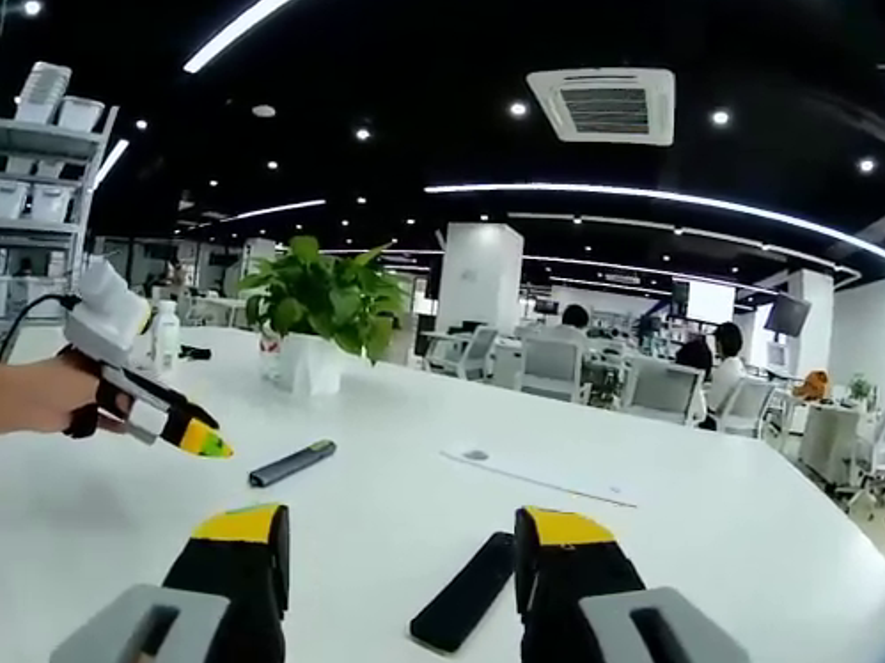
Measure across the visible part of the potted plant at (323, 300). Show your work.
Actual size ≈ 25.1 cm
Edges: (292, 240), (352, 353)
Apparent size = √((352 − 292)² + (353 − 240)²) = 128 px
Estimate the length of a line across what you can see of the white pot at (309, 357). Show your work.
Actual size ≈ 13.4 cm
Edges: (279, 364), (341, 364)
Apparent size = 341 − 279 = 62 px
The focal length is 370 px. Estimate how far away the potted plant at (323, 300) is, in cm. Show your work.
Depth = focal length × actual size ÷ apparent size = 370 × 25.1 ÷ 128 = 72.6 cm
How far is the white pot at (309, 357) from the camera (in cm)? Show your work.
Depth = focal length × actual size ÷ apparent size = 370 × 13.4 ÷ 62 = 80.0 cm
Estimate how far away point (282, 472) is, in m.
0.39
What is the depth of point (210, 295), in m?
5.10
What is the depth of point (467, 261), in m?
4.96
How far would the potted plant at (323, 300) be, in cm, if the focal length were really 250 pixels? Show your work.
Depth = focal length × actual size ÷ apparent size = 250 × 25.1 ÷ 128 = 49.0 cm
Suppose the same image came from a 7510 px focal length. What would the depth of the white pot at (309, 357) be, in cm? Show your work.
Depth = focal length × actual size ÷ apparent size = 7510 × 13.4 ÷ 62 = 1623.1 cm
